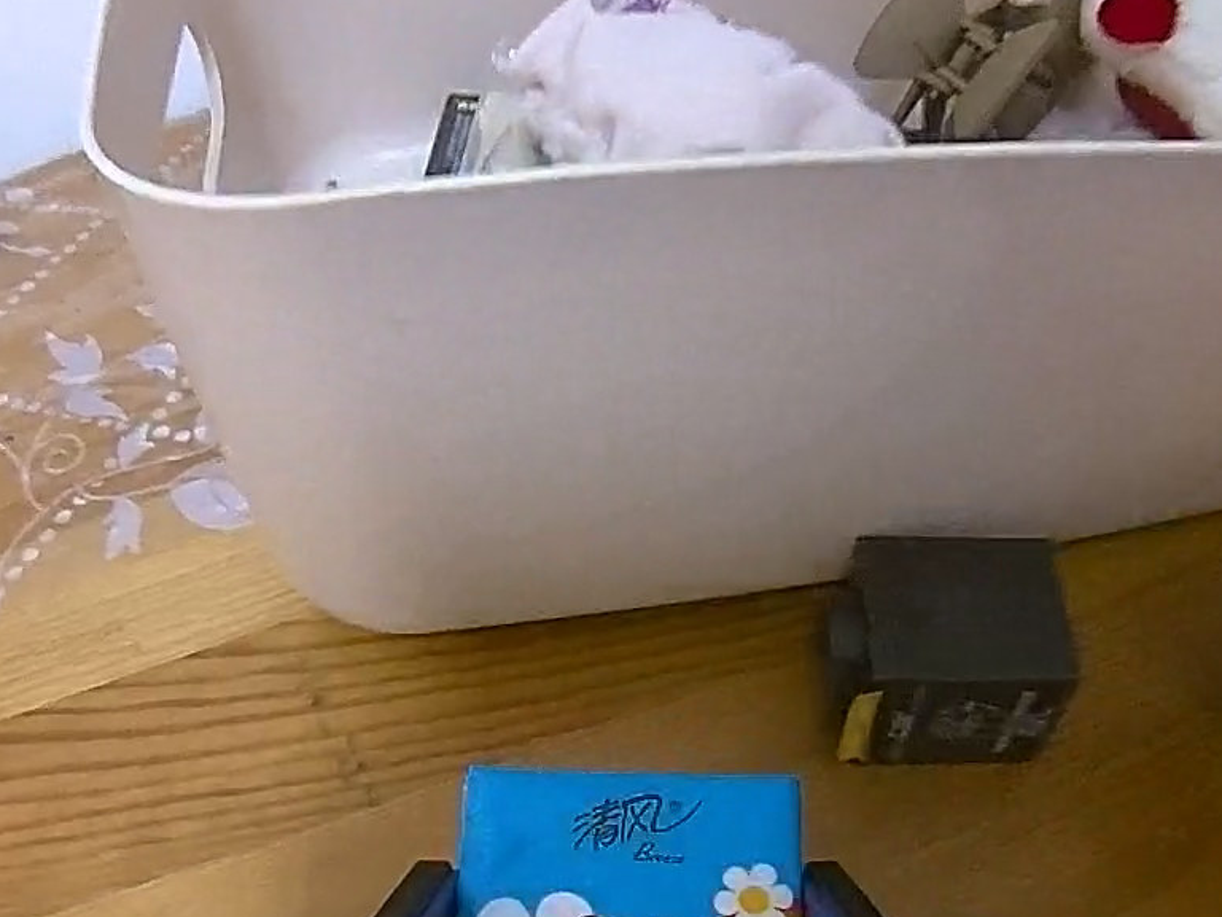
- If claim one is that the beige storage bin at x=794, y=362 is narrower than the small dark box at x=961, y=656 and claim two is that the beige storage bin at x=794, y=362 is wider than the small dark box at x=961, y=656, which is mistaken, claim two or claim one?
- claim one
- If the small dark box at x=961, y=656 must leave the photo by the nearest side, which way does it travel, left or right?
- right
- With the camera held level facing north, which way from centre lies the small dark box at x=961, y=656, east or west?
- east
